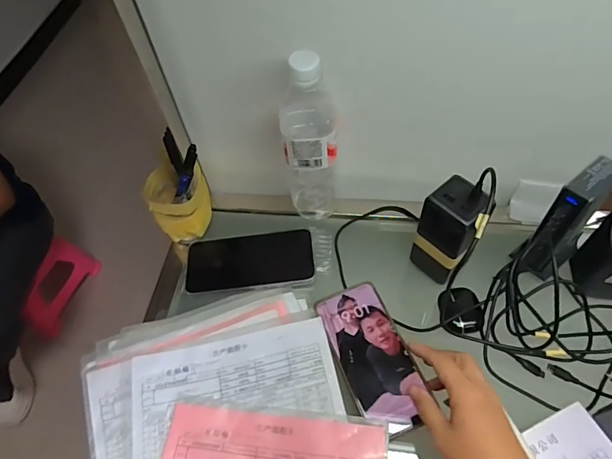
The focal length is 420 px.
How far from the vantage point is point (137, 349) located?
46.2 centimetres

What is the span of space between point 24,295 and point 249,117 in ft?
2.67

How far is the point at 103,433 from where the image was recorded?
41.5cm

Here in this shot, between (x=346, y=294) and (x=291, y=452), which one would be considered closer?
(x=291, y=452)

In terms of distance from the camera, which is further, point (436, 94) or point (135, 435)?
point (436, 94)

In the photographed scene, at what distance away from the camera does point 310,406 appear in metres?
0.42

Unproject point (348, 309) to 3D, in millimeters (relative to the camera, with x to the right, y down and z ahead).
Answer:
(49, 92, 486)

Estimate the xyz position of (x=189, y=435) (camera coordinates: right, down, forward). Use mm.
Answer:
(-116, 206, 420)

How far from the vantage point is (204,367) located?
45.7 cm

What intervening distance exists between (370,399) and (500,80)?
0.41 m

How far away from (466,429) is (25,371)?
1.25m

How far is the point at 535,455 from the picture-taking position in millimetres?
396

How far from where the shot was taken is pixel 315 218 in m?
0.58

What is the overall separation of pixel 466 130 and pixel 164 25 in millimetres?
393

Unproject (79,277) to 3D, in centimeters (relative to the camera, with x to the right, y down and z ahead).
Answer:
(-74.2, 15.6, 137.5)

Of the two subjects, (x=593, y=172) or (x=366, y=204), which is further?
(x=366, y=204)

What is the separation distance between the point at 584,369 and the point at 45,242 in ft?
4.02

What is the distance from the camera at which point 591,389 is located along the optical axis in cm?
43.3

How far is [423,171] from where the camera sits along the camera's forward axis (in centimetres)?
59.5

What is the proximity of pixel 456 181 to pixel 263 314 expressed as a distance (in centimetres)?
25.8

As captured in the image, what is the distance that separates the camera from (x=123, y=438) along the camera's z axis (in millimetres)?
414

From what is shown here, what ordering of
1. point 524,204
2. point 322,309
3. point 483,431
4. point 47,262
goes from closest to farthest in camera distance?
point 483,431 → point 322,309 → point 524,204 → point 47,262

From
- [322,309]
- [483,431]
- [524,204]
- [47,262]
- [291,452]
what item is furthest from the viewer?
[47,262]
